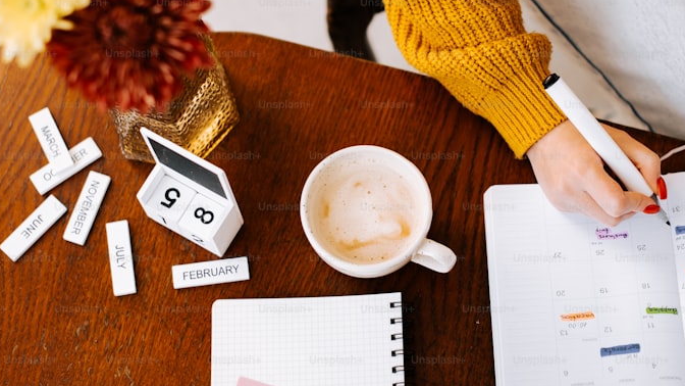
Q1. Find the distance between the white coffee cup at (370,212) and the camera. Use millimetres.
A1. roughly 681 millimetres

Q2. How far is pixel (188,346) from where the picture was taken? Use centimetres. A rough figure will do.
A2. roughly 68 centimetres

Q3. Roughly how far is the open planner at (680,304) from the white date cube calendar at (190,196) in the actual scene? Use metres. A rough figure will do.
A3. roughly 0.35 metres

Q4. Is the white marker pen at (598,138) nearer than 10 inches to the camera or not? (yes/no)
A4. no

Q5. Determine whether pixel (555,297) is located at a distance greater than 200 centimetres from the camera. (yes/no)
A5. no

